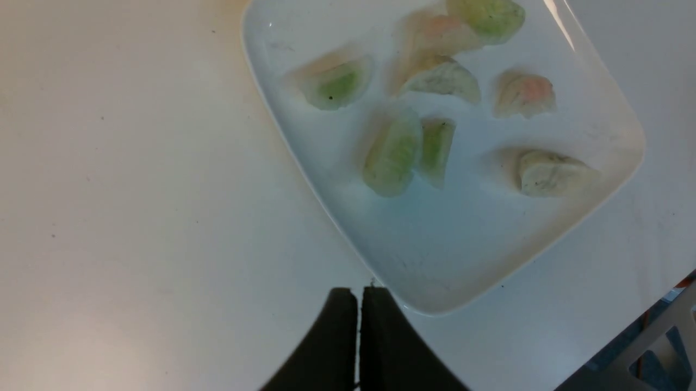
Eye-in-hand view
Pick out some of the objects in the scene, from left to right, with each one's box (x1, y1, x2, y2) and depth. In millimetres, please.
white tray: [242, 0, 645, 314], 321 mm
white dumpling: [401, 56, 481, 105], 313 mm
white dumpling: [414, 15, 482, 56], 321 mm
white dumpling: [494, 74, 556, 119], 336 mm
white dumpling: [519, 150, 600, 197], 327 mm

